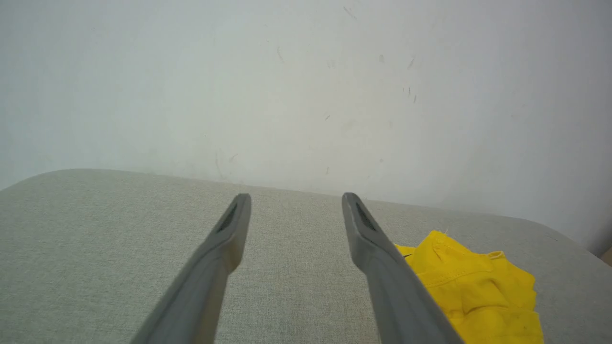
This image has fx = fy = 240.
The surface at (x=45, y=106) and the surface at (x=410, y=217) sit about seventy-nine centimetres from each other.
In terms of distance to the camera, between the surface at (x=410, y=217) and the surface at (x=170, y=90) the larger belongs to the surface at (x=170, y=90).
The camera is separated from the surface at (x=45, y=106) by forty-nine centimetres.
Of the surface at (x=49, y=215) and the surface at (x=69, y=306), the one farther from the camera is the surface at (x=49, y=215).
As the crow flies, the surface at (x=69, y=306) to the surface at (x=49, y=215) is seventeen centimetres.
